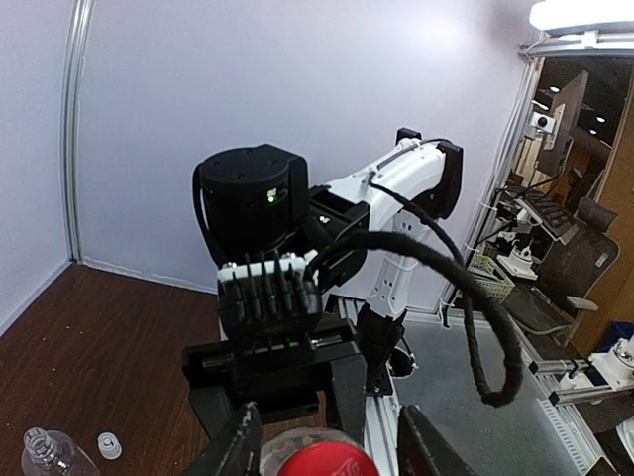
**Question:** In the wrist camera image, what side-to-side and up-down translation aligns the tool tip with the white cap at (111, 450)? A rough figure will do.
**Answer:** left 30 cm and down 30 cm

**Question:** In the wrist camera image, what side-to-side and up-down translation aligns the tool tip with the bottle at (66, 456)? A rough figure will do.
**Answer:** left 26 cm and down 19 cm

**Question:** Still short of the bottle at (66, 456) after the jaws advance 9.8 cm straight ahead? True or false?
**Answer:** false

